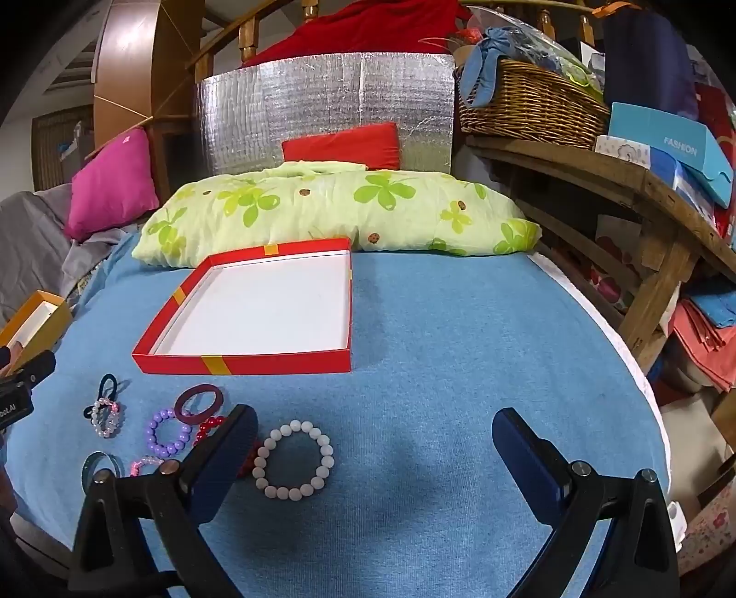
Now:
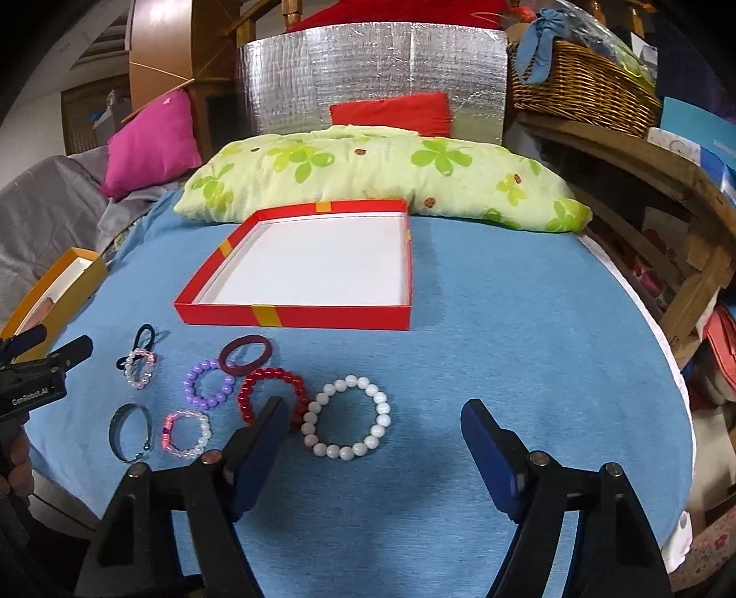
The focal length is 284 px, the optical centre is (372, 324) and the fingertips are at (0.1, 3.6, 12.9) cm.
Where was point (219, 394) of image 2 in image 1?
[177, 442]
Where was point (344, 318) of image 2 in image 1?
[287, 364]
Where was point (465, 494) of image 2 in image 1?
[414, 527]
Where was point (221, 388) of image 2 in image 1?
[179, 436]
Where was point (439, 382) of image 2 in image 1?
[382, 421]
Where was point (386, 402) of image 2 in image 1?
[329, 444]
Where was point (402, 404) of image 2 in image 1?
[346, 444]
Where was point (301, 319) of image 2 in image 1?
[248, 367]
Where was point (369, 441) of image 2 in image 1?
[314, 482]
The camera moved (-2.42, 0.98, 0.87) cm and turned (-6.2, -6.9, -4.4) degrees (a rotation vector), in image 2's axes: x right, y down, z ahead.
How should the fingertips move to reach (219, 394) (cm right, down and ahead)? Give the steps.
Match in image 1: (177, 442)
Lens distortion: too large to triangulate
Depth ≈ 21.1 cm
Right of the camera ≈ -13.1 cm
Down from the camera ≈ 5.9 cm
From the fingertips = (right, down, depth) - fingertips = (-13.1, 5.9, 21.1) - (0.1, 3.6, 12.9) = (-13.2, 2.3, 8.2) cm
Between the fingers? no
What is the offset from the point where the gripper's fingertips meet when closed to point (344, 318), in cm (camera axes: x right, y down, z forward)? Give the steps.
Match in image 1: (287, 364)
Lens distortion: too large to triangulate
Depth ≈ 26.0 cm
Right of the camera = (x - centre x) × depth / focal length = (344 - 372) × 26.0 / 284 = -2.6 cm
Down from the camera = (y - centre y) × depth / focal length = (318 - 324) × 26.0 / 284 = -0.5 cm
From the fingertips = (right, down, depth) - fingertips = (-2.6, -0.5, 26.0) - (0.1, 3.6, 12.9) = (-2.7, -4.1, 13.1) cm
Between the fingers? no
